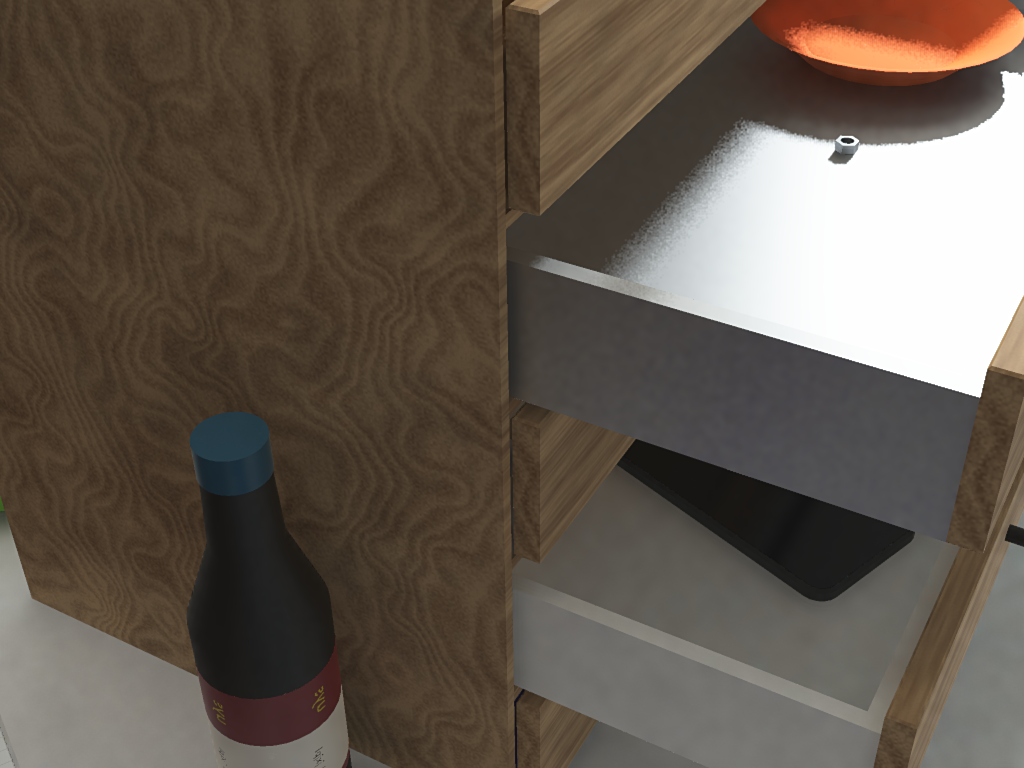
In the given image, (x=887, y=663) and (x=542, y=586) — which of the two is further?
(x=887, y=663)

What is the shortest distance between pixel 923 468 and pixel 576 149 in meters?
0.16

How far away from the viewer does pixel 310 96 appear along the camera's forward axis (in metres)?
0.48

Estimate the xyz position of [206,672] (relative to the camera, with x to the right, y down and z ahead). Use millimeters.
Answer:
(-127, 120, 589)

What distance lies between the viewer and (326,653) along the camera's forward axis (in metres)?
0.60

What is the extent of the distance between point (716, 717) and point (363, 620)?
16.7 cm

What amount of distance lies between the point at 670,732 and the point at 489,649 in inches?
3.28

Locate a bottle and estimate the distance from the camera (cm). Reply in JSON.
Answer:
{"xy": [260, 614], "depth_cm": 56.8}

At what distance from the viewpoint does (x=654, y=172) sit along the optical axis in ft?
2.16

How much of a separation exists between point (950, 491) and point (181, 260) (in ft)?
1.00

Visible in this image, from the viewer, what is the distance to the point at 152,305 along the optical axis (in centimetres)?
59.2

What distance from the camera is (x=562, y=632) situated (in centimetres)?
59.1

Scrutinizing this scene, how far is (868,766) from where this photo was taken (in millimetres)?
543

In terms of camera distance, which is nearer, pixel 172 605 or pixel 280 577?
pixel 280 577

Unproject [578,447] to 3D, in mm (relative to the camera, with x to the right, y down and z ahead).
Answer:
(27, 26, 571)

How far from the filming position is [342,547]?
0.62 metres

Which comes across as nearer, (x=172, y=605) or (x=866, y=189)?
(x=866, y=189)

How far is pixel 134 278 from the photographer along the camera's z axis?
58.8 centimetres
